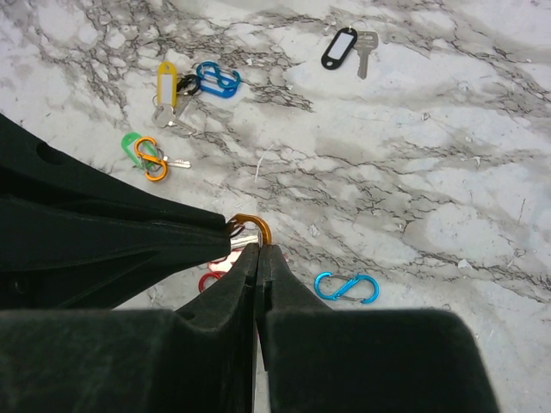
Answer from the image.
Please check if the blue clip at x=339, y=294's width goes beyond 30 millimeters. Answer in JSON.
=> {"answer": false}
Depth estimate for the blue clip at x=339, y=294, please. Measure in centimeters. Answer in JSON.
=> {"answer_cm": 27.6}
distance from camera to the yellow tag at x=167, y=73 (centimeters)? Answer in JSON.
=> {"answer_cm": 34.7}
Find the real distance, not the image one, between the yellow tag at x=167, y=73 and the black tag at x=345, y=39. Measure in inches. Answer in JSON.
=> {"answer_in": 7.3}
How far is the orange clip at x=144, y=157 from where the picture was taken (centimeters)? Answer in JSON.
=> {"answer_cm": 33.8}
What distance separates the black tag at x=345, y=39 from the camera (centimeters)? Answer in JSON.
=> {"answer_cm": 33.6}
